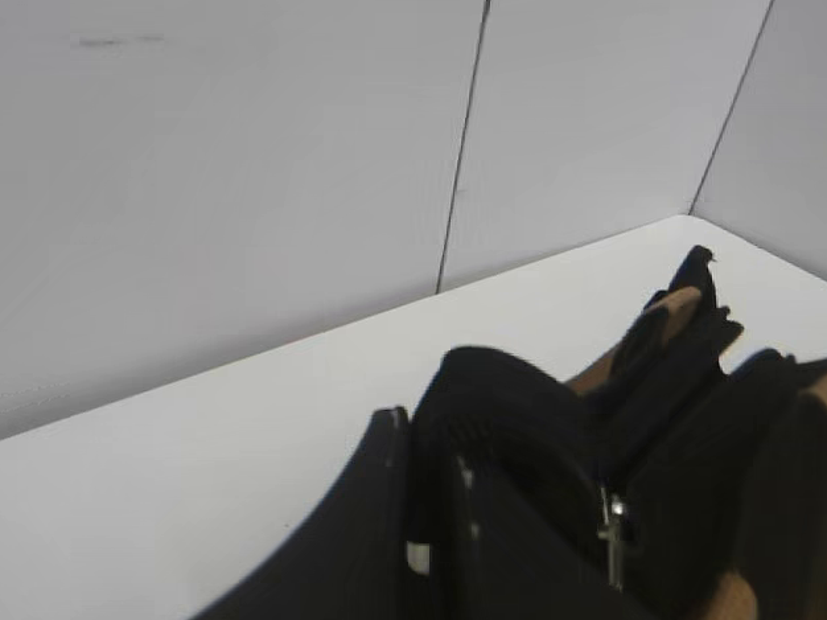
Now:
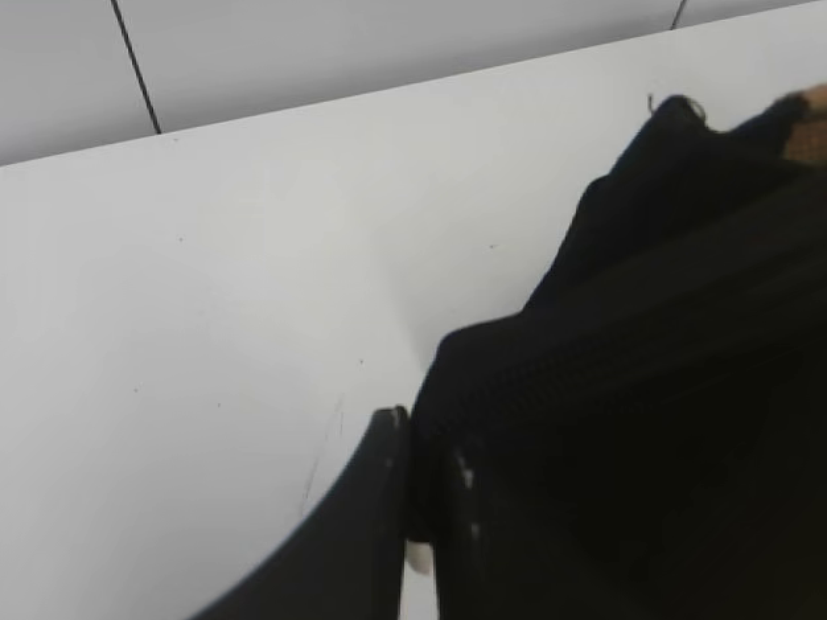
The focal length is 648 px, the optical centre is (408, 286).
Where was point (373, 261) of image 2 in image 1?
[171, 569]
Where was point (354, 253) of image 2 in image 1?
[151, 563]
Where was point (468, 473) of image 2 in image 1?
on the gripper
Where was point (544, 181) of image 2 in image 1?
[338, 454]
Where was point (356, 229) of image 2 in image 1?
[153, 536]
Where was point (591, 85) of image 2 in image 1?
[372, 357]
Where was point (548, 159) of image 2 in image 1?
[340, 431]
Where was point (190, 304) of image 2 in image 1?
out of view
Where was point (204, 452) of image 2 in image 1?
out of view
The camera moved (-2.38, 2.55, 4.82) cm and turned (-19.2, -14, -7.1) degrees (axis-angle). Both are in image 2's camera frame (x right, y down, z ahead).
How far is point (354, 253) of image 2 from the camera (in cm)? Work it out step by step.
Same point in image 1: (151, 563)
Lens distortion: small
With the camera's turn undone = (151, 563) rotated by (19.2, 14, 7.1) degrees = (318, 301)
Disparity in y = 301 - 253 = 48 px
Pixels from centre = 301 - 286 = 15 px
Depth = (focal length × move down - pixels from centre × move ahead) / disparity = (648 × 2.55 - 15 × 4.82) / 48 = (1652.4 - 72.3) / 48 = 1580.1 / 48 = 32.9 cm
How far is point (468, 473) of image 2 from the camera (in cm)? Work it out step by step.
Same point in image 1: it moves with the camera, so can't triangulate
Depth ≈ 9.3 cm
